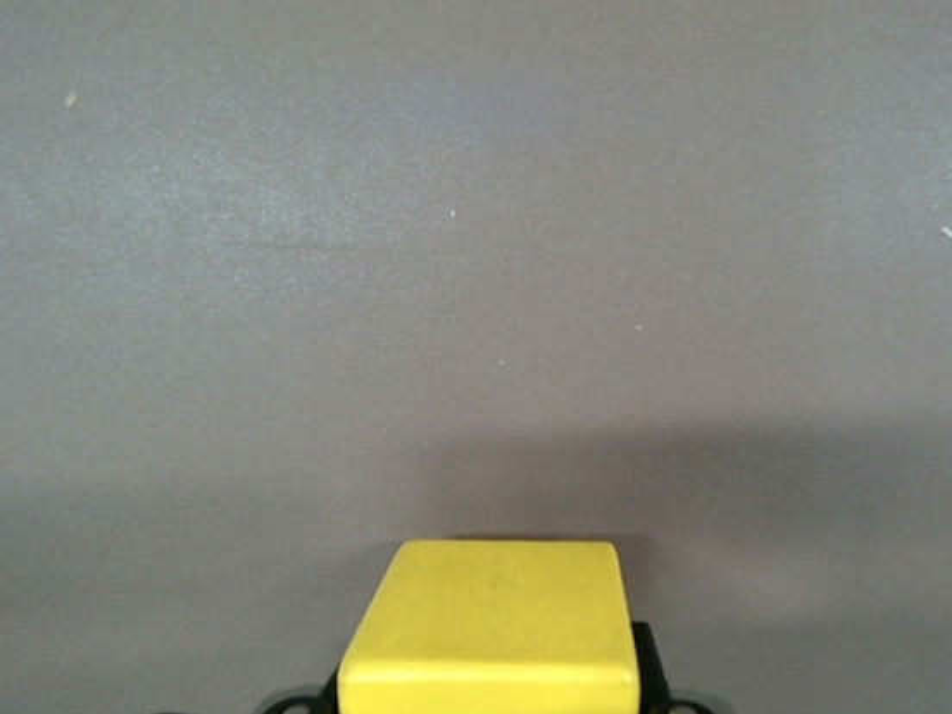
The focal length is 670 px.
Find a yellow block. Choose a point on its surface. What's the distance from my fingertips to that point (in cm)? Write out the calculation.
Where the fingertips would meet: at (512, 659), depth ≈ 16.4 cm
Yellow block: at (488, 680), depth ≈ 11.1 cm
Forward = object depth - fingertip depth = 11.1 - 16.4 = -5.3 cm
Right of the fingertips ≈ 0.0 cm
Down from the fingertips ≈ -1.6 cm
Distance = sqrt(forward^2 + right^2 + down^2) = sqrt((-5.3)^2 + 0.0^2 + (-1.6)^2) = 5.5 cm
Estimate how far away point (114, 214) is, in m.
0.162
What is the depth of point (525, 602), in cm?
13.3
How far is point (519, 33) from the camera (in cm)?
16.0
